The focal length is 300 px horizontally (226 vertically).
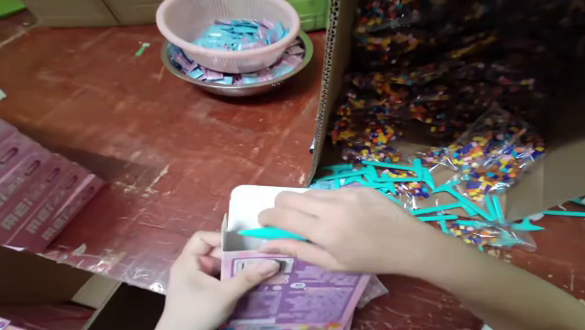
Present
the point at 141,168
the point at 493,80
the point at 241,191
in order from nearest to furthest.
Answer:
the point at 241,191 → the point at 493,80 → the point at 141,168

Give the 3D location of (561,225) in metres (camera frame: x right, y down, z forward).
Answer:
(0.471, 0.139, 0.476)

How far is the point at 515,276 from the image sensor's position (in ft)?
0.640

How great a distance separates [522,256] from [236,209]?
0.487m

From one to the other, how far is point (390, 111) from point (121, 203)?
0.541 metres

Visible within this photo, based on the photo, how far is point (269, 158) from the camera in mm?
583

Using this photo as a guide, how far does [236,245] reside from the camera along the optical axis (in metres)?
0.251

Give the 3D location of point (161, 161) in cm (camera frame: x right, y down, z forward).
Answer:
(-24.4, -0.4, 59.3)

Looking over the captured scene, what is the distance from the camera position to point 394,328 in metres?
0.372

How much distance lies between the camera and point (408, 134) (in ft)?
1.965

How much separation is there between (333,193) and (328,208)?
0.074ft

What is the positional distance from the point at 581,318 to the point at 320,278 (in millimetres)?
213

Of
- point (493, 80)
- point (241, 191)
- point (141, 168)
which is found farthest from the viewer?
point (141, 168)

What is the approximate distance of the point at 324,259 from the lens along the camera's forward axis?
0.194m

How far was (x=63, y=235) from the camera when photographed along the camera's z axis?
0.493 metres

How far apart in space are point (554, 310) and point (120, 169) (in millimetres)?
656

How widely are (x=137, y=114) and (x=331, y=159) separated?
426 mm

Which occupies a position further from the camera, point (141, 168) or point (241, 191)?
point (141, 168)

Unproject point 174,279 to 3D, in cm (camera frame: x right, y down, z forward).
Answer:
(-9.3, 12.1, 22.8)

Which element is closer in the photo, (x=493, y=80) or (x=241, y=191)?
(x=241, y=191)

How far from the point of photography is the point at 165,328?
218 millimetres

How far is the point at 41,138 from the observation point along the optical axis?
2.106 ft
